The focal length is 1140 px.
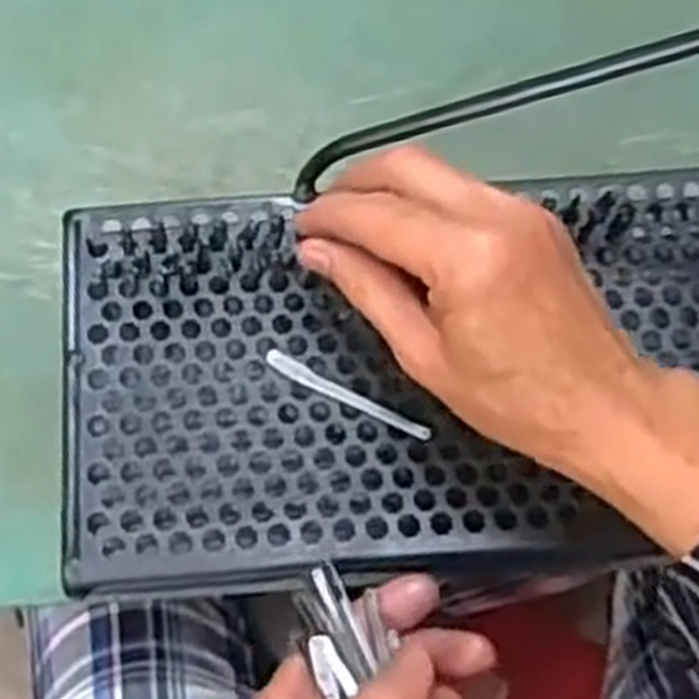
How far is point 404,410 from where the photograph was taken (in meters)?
0.436

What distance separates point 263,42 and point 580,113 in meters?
0.157

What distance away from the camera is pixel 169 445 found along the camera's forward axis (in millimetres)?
425

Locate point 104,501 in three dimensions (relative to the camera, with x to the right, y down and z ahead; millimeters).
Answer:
(-89, 53, 417)

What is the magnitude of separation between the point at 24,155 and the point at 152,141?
60 mm

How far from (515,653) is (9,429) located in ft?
1.534

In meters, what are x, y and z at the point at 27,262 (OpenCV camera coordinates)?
(-0.145, -0.040, 0.506)

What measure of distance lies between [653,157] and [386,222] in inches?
9.00

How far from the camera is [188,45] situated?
541mm

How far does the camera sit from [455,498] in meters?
0.428

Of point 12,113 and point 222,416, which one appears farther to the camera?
point 12,113

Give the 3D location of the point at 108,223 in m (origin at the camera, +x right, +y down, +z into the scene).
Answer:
(-0.096, -0.050, 0.445)

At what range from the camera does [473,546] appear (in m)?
0.425

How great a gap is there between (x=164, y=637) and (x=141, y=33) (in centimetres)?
28.9

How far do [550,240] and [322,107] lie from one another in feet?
0.687

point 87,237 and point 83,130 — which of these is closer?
point 87,237

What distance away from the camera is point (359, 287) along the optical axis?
15.32 inches

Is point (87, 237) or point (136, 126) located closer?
point (87, 237)

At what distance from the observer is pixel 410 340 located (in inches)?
14.97

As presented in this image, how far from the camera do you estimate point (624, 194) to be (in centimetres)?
45.9

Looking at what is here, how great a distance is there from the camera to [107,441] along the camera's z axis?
0.422m
